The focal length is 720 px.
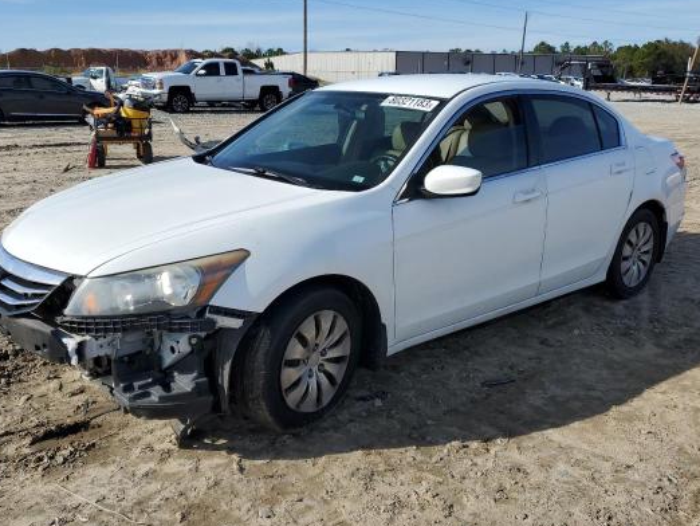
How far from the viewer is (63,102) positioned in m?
18.8

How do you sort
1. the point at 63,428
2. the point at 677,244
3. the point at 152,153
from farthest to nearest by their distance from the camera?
the point at 152,153, the point at 677,244, the point at 63,428

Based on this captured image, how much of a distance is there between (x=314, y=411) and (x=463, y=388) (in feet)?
3.26

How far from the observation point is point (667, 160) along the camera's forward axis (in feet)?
18.6

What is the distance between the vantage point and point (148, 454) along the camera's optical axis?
333cm

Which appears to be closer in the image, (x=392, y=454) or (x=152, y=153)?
(x=392, y=454)

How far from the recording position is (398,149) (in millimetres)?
3905

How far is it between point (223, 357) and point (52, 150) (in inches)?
463

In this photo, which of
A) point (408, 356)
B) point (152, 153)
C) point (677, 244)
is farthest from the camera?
point (152, 153)

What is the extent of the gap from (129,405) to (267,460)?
2.33 feet

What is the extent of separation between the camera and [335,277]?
11.3 feet

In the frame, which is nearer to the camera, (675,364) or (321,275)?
(321,275)

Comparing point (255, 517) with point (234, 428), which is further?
point (234, 428)

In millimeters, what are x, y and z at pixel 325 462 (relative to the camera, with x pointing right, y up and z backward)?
(-116, -922, -3314)

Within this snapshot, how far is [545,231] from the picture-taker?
14.8ft

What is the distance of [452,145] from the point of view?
4058mm

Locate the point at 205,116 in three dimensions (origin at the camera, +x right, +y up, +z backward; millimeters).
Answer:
(-4780, 4867, -23578)

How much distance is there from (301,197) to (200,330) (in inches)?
34.6

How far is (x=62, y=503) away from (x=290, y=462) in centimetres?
99

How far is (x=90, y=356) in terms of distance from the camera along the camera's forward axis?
296 centimetres

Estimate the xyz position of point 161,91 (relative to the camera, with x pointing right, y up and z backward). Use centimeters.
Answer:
(-632, 574, -2382)

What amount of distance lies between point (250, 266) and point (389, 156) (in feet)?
3.84

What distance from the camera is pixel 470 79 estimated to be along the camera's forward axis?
4518mm
